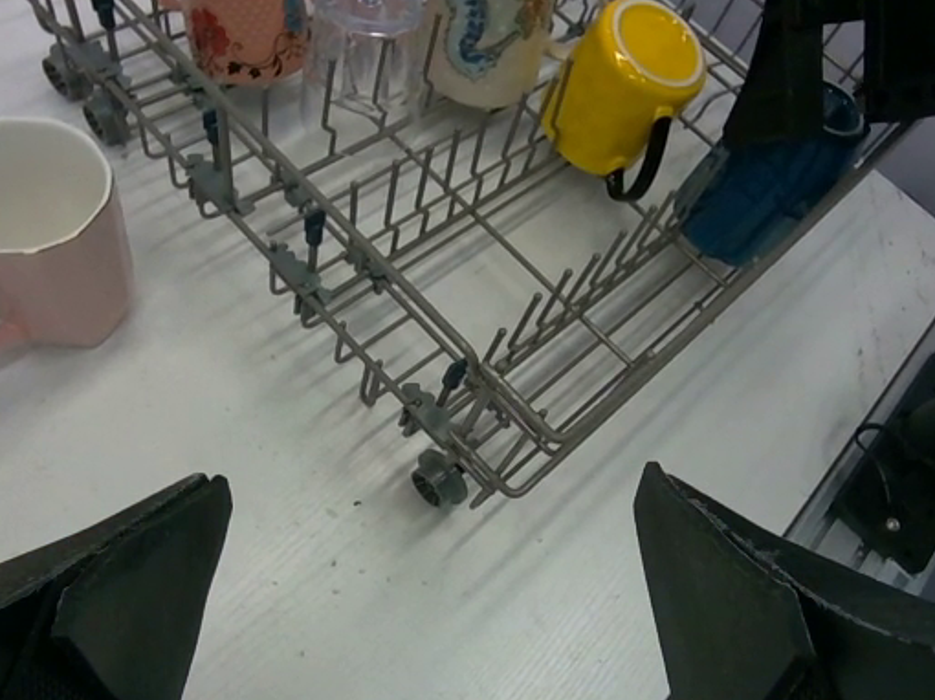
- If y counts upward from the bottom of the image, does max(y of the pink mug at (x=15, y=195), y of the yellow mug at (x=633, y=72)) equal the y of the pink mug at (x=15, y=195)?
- No
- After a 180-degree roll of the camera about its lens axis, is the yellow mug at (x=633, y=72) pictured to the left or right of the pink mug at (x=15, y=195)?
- Left
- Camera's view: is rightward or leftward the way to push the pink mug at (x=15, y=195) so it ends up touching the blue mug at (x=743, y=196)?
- Rightward
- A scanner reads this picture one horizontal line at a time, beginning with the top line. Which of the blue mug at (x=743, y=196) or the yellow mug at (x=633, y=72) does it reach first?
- The yellow mug
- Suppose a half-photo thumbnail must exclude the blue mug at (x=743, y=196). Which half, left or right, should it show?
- Left
